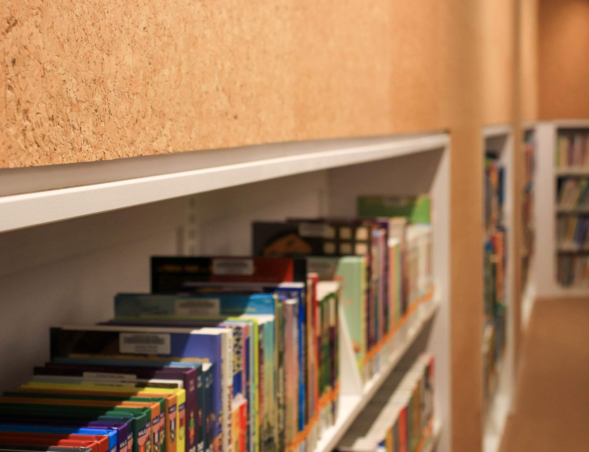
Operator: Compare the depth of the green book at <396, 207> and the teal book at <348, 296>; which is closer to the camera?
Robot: the teal book
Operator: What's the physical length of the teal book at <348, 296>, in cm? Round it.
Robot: 25 cm
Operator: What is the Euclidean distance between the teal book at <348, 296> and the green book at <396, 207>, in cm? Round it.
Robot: 58 cm
